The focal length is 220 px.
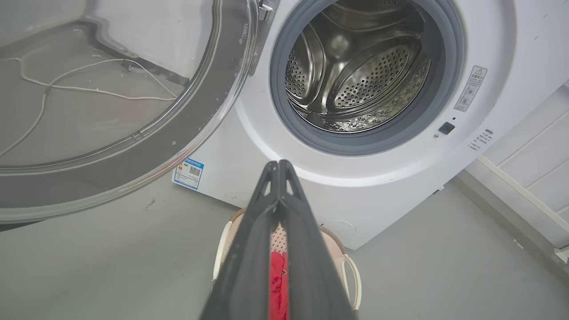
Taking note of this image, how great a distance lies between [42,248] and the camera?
16.62 inches

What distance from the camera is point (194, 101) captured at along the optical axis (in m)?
0.286

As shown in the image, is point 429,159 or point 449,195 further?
point 449,195

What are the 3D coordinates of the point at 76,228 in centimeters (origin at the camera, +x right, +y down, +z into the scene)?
(-46.6, 16.8, 47.4)

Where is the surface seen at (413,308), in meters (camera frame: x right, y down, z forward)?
(0.417, 0.488, 0.668)

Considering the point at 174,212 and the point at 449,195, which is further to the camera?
the point at 449,195

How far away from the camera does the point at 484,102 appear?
0.392 metres

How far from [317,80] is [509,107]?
537 millimetres

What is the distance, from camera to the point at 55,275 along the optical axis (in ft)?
1.315

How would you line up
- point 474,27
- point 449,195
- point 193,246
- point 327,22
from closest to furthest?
point 474,27 < point 193,246 < point 327,22 < point 449,195

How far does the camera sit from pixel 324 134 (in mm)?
511

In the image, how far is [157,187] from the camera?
625 mm

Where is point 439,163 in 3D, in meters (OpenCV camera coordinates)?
(0.343, 0.020, 0.467)

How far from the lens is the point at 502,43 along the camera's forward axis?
0.332 metres

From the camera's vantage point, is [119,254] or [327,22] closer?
[119,254]

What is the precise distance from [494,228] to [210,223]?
1668mm

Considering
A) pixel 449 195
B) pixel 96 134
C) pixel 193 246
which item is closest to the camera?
pixel 96 134

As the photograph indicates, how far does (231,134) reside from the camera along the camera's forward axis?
493 mm

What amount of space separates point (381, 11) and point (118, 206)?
0.899 m

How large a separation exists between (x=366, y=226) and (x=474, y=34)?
49.9 centimetres

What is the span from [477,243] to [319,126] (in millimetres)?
1208

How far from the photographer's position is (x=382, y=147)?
0.486 m

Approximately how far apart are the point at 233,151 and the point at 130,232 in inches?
12.30
